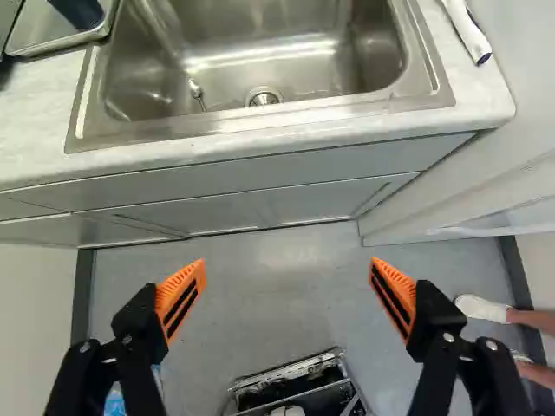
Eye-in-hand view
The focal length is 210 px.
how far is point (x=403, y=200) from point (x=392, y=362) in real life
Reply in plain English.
A straight line from point (x=392, y=362) to point (x=403, y=200) would be 0.877 meters long.
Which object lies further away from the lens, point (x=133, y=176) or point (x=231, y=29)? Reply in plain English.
Of the two, point (x=133, y=176) and point (x=231, y=29), the farther is point (x=231, y=29).
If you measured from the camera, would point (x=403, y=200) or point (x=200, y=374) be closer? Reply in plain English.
Point (x=403, y=200) and point (x=200, y=374) differ in depth, and the closer of them is point (x=403, y=200).
